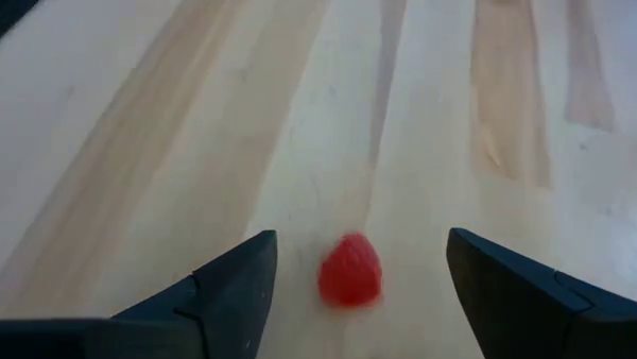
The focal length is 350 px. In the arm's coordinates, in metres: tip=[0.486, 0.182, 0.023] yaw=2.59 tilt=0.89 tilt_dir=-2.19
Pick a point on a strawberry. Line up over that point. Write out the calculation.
Strawberry: at (350, 270)
Spot straight below the gripper: (362, 266)
Gap right in the picture ≈ -0.005 m
Gap up in the picture ≈ -0.002 m
Picture right, in the arm's axes = (cos(yaw), sin(yaw)) = (cos(2.59), sin(2.59)) = (-0.852, 0.524)
Picture up, in the arm's axes = (-sin(yaw), cos(yaw)) = (-0.524, -0.852)
Move = gap right × picture right + gap up × picture up = -0.005 × (-0.852, 0.524) + (-0.002) × (-0.524, -0.852) = (0.005, -0.001) m
Target = tip + move = (0.486, 0.182) + (0.005, -0.001) = (0.491, 0.181) m
Length of the move = √(0.005² + (-0.001)²) = 0.005 m
Lined up before the move (within 0.02 m)? 0.005 < 0.02, so yes
